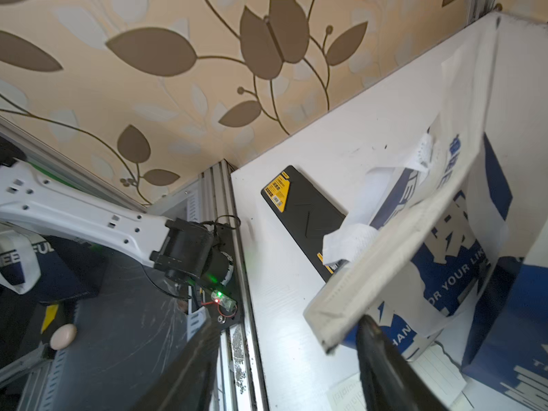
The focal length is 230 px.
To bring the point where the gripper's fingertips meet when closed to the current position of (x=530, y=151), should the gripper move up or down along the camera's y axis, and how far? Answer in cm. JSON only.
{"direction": "up", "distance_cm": 12.1}

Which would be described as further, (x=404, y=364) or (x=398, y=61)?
(x=398, y=61)

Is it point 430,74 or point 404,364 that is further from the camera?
point 430,74

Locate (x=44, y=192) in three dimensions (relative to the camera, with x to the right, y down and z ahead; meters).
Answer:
(-0.298, -0.016, 0.311)

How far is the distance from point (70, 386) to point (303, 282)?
0.550 m

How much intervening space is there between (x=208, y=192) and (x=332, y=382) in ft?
1.568

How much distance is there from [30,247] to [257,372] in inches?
20.42

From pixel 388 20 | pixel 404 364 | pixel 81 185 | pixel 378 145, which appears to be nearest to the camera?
pixel 404 364

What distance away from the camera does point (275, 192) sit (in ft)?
1.606

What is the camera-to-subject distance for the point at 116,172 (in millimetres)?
615

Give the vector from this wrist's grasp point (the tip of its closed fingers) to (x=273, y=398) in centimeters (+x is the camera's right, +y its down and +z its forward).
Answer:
(-0.5, 20.2, 23.0)

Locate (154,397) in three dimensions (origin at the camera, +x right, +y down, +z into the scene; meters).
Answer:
(-0.031, 0.047, 0.063)

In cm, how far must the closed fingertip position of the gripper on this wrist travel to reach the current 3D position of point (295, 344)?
29.0

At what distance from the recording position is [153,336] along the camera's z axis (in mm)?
473

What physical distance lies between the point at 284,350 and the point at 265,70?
0.534m

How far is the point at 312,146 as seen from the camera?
21.11 inches

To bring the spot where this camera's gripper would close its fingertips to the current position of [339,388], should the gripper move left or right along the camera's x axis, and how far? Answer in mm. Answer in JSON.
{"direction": "right", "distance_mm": 79}

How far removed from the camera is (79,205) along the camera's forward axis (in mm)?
325

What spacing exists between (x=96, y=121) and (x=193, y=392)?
621mm

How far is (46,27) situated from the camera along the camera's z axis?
1.298 feet

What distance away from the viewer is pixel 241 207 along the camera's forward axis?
547mm

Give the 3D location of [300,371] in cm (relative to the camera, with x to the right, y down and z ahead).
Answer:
(3.8, 21.7, 32.6)

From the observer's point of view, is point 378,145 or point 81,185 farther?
point 81,185

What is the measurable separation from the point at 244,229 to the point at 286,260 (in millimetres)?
132

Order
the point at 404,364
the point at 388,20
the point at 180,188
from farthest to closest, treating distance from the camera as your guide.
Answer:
the point at 180,188 > the point at 388,20 > the point at 404,364

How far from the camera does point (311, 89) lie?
601mm

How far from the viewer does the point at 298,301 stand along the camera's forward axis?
37.6 cm
